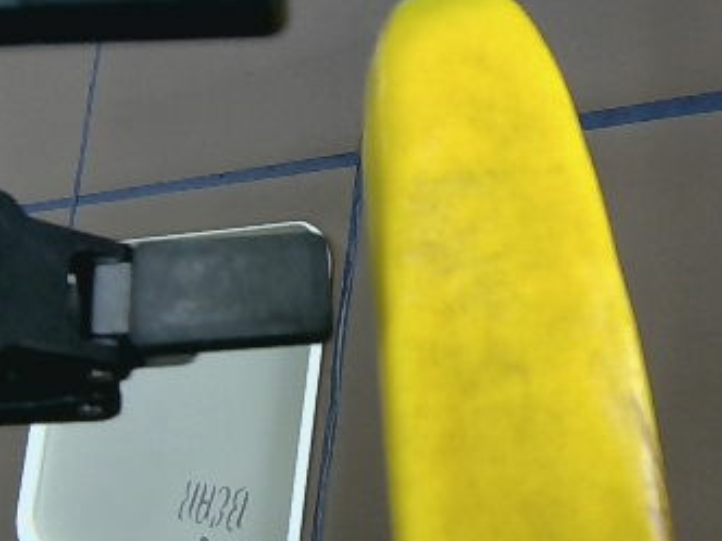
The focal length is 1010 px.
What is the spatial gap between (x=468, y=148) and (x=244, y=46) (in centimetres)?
69.5

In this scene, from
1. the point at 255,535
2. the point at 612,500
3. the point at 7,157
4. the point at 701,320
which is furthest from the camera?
the point at 7,157

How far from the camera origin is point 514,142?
0.422 ft

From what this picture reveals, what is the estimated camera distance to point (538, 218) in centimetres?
12.3

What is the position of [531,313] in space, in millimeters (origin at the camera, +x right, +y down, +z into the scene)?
(20, 5, 118)

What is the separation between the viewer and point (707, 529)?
437 mm

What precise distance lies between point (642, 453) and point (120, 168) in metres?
0.843

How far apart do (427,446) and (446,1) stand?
0.065 metres

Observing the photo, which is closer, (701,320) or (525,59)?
(525,59)

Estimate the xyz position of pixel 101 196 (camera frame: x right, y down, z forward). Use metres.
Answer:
(-0.230, -0.066, 0.928)

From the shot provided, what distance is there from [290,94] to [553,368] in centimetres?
64.4

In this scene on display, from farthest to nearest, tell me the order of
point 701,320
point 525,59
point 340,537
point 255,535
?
point 255,535
point 340,537
point 701,320
point 525,59

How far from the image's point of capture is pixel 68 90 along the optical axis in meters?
1.018

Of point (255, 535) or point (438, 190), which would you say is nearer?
point (438, 190)

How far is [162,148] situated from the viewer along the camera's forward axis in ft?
2.833

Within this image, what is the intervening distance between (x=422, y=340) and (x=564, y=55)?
1.513 ft

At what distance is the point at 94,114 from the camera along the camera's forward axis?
96.9 centimetres

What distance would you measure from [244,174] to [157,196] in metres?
0.121

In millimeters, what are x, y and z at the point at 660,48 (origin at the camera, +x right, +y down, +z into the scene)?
(153, -114, 503)

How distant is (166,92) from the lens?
875 mm

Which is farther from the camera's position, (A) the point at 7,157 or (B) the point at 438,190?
(A) the point at 7,157

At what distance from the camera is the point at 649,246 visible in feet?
1.597

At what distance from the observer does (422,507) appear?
0.383ft
